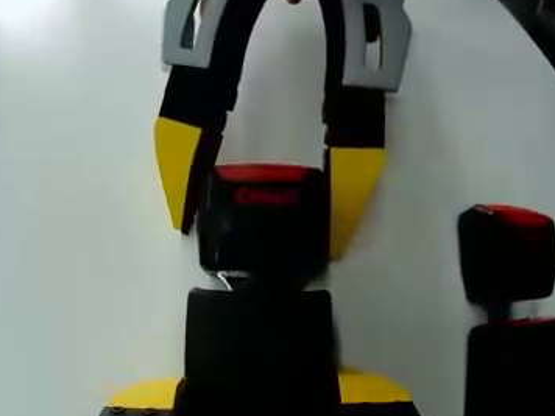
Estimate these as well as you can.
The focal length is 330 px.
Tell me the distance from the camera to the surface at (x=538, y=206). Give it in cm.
15.5
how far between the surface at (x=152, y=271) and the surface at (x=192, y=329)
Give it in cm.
4.9
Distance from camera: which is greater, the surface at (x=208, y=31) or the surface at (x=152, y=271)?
surface at (x=152, y=271)
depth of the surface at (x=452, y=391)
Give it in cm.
11.5
